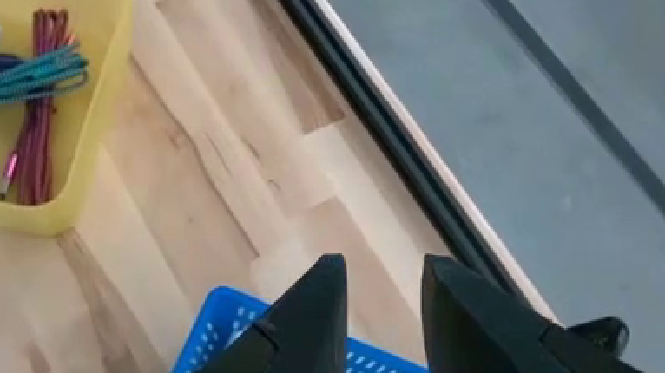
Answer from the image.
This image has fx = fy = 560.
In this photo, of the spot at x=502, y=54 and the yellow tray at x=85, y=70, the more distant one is the spot at x=502, y=54.
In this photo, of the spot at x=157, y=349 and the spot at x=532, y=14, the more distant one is the spot at x=532, y=14.
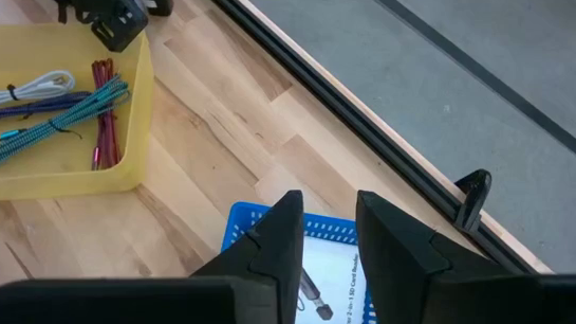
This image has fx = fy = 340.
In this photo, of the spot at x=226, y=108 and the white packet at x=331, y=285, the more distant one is the spot at x=226, y=108.
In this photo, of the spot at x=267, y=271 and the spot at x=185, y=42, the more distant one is the spot at x=185, y=42.
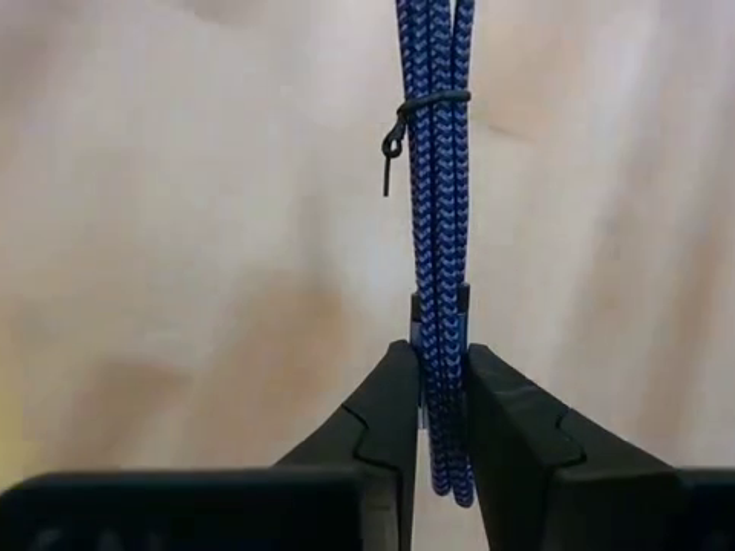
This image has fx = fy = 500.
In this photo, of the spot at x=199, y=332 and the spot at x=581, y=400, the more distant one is the spot at x=581, y=400.
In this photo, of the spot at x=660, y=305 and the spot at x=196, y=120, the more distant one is the spot at x=660, y=305.
